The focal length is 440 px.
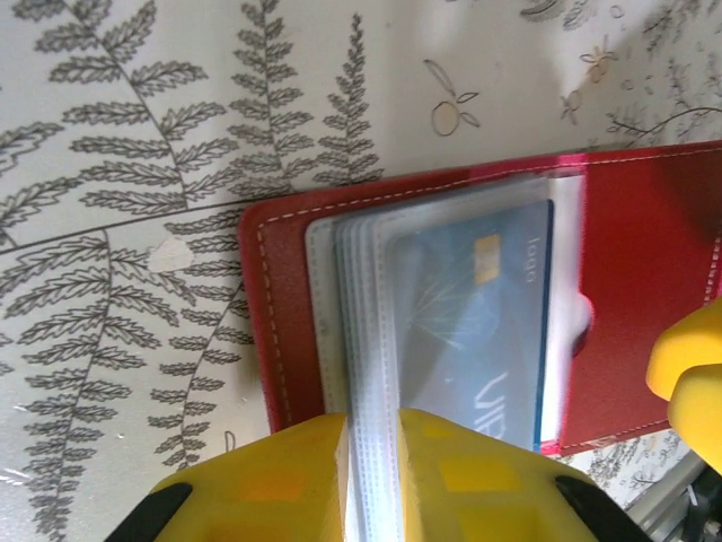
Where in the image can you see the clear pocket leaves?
(359,294)

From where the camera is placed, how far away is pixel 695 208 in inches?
5.57

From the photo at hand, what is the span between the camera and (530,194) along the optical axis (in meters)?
0.107

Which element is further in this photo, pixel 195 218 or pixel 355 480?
pixel 355 480

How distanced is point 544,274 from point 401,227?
54 millimetres

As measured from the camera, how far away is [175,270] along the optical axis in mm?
77

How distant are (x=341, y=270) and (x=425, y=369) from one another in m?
0.032

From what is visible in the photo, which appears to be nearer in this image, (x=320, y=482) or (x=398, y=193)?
(x=320, y=482)

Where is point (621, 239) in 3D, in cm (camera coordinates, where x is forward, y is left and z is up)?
(13.3, -7.8, 1.0)

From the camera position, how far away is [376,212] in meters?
0.083

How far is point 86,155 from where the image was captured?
0.216 ft

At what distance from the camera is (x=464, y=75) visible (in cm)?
10.3

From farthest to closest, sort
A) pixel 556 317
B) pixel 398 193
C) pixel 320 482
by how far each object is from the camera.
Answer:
pixel 556 317, pixel 398 193, pixel 320 482

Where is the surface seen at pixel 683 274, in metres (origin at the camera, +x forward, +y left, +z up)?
(0.149, -0.109, -0.001)

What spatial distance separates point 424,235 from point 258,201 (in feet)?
0.108

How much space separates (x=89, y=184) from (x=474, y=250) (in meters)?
0.074

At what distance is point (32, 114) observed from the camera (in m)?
0.061

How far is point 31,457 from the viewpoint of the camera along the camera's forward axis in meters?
0.071
